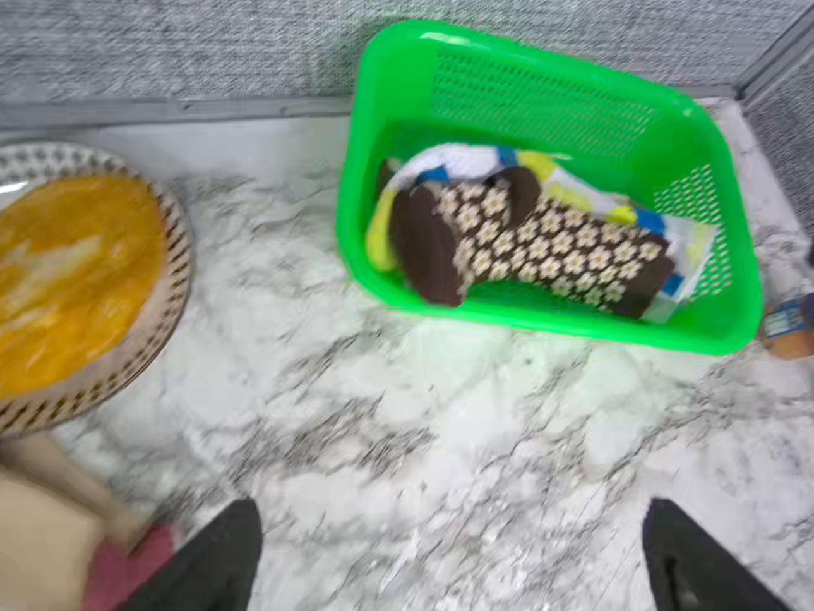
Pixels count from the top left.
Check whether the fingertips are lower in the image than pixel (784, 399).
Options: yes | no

yes

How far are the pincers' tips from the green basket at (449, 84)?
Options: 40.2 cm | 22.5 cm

40.2 cm

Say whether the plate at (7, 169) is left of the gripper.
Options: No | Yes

Yes

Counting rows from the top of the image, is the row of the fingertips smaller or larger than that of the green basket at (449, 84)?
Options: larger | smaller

larger

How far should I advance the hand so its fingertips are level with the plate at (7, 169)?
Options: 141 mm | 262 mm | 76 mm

262 mm

